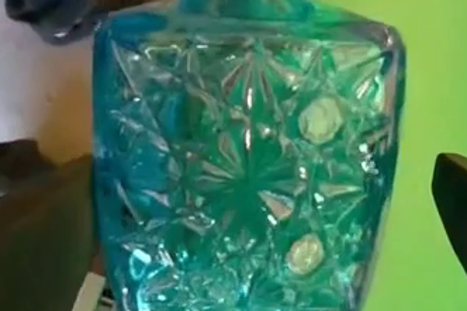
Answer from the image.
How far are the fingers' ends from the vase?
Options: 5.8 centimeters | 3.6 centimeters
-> 3.6 centimeters
